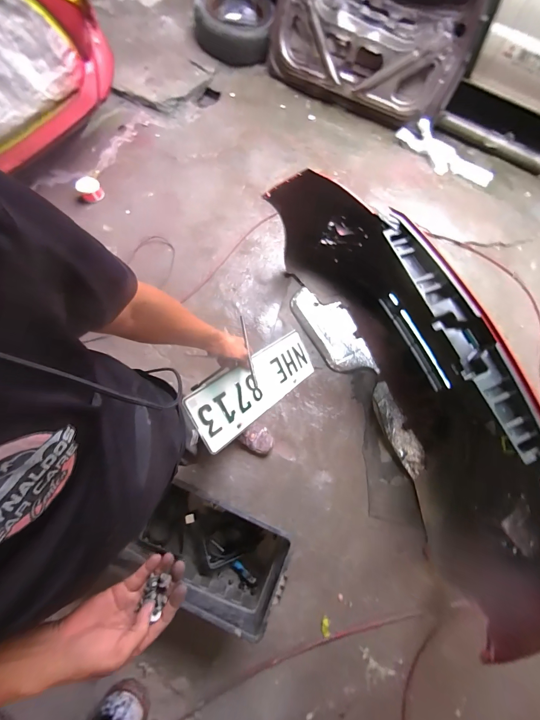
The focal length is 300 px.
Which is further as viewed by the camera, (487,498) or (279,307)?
(279,307)

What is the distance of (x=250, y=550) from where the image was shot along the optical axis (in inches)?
44.15

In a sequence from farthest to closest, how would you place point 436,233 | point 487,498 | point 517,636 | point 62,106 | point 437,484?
point 436,233 → point 62,106 → point 437,484 → point 487,498 → point 517,636

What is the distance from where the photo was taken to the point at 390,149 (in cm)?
180.2

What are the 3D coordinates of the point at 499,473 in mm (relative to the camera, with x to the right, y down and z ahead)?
(839, 409, 1079)

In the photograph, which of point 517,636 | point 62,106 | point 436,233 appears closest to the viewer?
point 517,636

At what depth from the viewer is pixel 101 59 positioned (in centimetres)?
146.8

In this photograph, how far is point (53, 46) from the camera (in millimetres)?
1195

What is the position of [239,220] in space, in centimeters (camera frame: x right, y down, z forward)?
(-17.1, -80.6, 167.8)

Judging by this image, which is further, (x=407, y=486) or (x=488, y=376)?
(x=407, y=486)

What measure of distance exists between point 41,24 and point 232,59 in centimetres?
121.3

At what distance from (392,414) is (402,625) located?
0.770 meters

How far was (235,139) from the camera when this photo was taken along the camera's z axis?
183.6 centimetres

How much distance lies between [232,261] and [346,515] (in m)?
1.311

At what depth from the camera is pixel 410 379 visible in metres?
1.383

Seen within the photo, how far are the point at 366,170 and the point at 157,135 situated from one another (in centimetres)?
131.4

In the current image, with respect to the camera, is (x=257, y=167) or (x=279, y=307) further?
(x=257, y=167)

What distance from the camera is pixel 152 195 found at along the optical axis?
1698mm

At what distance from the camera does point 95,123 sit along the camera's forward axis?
1742 mm

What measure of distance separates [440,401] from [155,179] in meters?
1.949

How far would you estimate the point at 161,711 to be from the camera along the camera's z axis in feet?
3.395

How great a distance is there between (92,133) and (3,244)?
2.226 meters

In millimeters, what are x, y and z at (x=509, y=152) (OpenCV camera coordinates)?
(1453, -1261, 1698)
